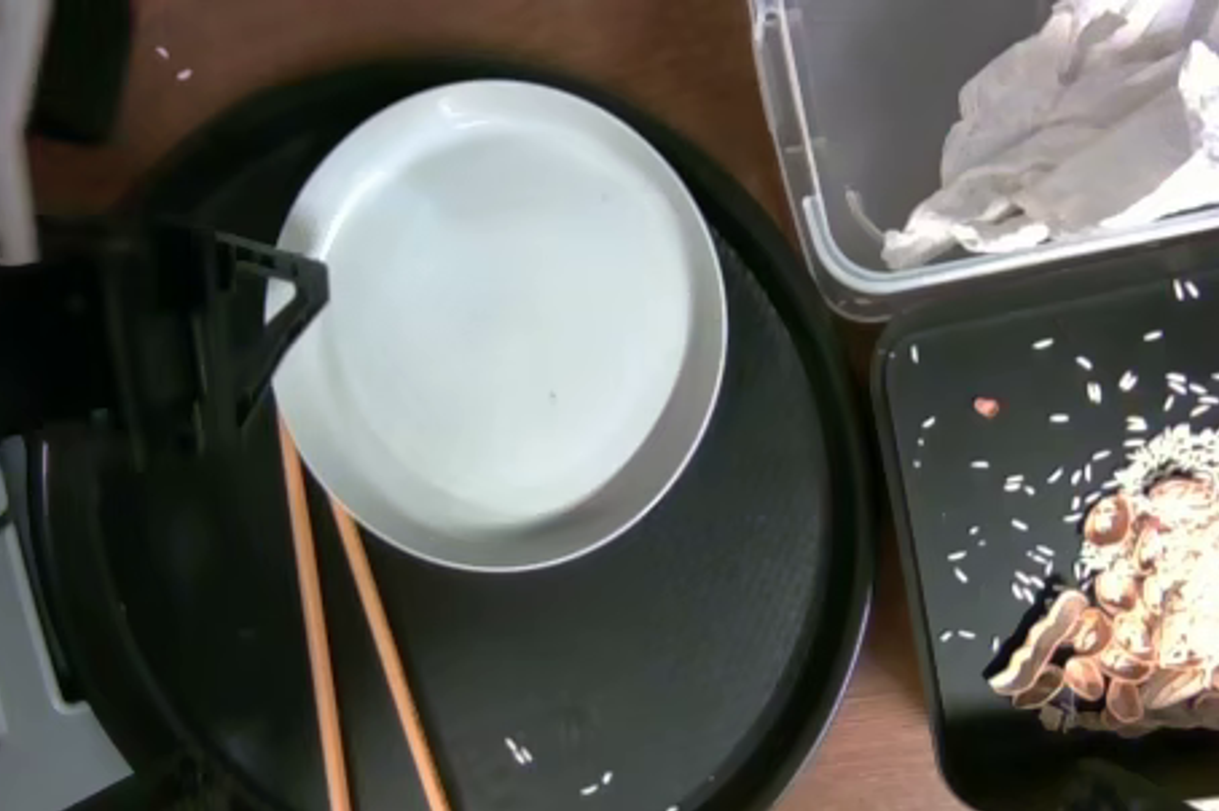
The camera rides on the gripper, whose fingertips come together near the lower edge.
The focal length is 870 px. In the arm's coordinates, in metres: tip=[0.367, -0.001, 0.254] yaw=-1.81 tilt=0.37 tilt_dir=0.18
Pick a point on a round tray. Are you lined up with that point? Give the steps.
Round tray: at (653, 659)
Going straight down, the gripper lands at: (742, 510)
Error right in the image ≈ -0.035 m
Error up in the image ≈ -0.063 m
Image right, in the arm's axes = (cos(yaw), sin(yaw)) = (cos(-1.81), sin(-1.81)) = (-0.237, -0.972)
Image up, in the arm's axes = (-sin(yaw), cos(yaw)) = (0.972, -0.237)
Move = error right × image right + error up × image up = -0.035 × (-0.237, -0.972) + (-0.063) × (0.972, -0.237) = (-0.053, 0.049) m
Target = tip + move = (0.367, -0.001) + (-0.053, 0.049) = (0.314, 0.048) m
Distance to move = √((-0.053)² + 0.049²) = 0.072 m
Lined up (within 0.02 m)? 0.072 ≥ 0.02, so no
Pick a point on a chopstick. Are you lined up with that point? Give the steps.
Chopstick: at (288, 447)
Going straight down, the gripper lands at: (742, 510)
Error right in the image ≈ -0.195 m
Error up in the image ≈ 0.023 m
Image right, in the arm's axes = (cos(yaw), sin(yaw)) = (cos(-1.81), sin(-1.81)) = (-0.237, -0.972)
Image up, in the arm's axes = (-sin(yaw), cos(yaw)) = (0.972, -0.237)
Move = error right × image right + error up × image up = -0.195 × (-0.237, -0.972) + 0.023 × (0.972, -0.237) = (0.069, 0.184) m
Target = tip + move = (0.367, -0.001) + (0.069, 0.184) = (0.436, 0.183) m
Distance to move = √(0.069² + 0.184²) = 0.197 m
Lined up (within 0.02 m)? 0.197 ≥ 0.02, so no
